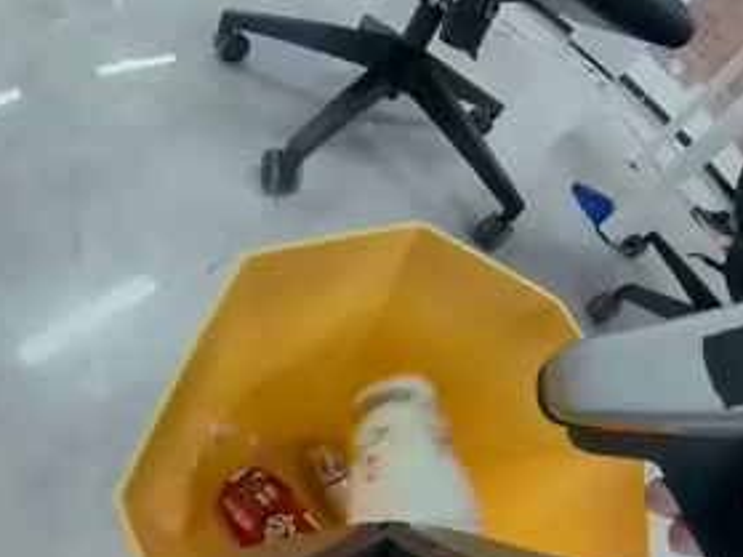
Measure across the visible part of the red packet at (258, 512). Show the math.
Physical size ≈ 6.2 cm
Edges: (232, 529), (291, 492)
Size in the image = √((291 - 232)² + (529 - 492)²) = 70 px
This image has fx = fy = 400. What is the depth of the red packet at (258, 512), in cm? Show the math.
Depth = focal length · physical size / size in the image = 400 · 6.2 / 70 = 35.4 cm
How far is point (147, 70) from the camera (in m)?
0.57
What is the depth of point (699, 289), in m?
0.80
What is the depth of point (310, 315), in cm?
20.5
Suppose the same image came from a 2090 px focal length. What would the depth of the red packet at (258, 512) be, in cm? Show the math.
Depth = focal length · physical size / size in the image = 2090 · 6.2 / 70 = 185.1 cm
